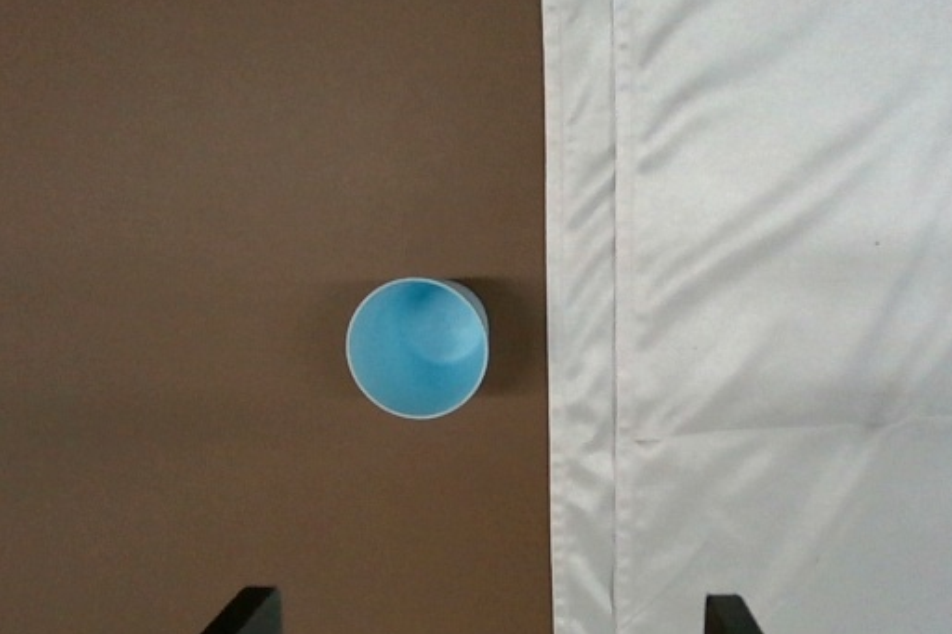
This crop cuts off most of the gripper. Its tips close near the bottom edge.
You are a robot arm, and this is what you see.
### How far are the gripper fingertips from the blue cup at (419, 328) in centimeters? Just the number.
31.4

